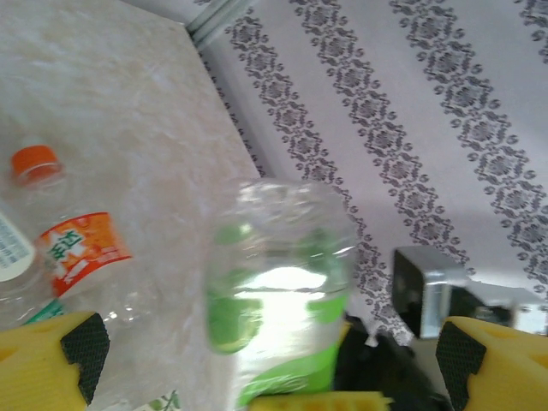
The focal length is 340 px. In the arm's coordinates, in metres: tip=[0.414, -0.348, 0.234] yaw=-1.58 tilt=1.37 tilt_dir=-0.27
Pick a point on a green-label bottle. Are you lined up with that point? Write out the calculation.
Green-label bottle: at (282, 282)
Spot straight below the gripper: left of the picture
Gap right in the picture ~ 0.013 m
Gap up in the picture ~ 0.024 m
Picture right, in the arm's axes = (cos(yaw), sin(yaw)) = (cos(-1.58), sin(-1.58)) = (-0.009, -1.000)
Picture up, in the arm's axes = (-sin(yaw), cos(yaw)) = (1.000, -0.009)
Move = gap right * picture right + gap up * picture up = 0.013 * (-0.009, -1.000) + 0.024 * (1.000, -0.009) = (0.024, -0.013) m
Goal = tip + move = (0.414, -0.348) + (0.024, -0.013) = (0.438, -0.361) m
Distance to move = sqrt(0.024**2 + (-0.013)**2) = 0.027 m
Lined up (within 0.02 m)? 0.027 >= 0.02, so no
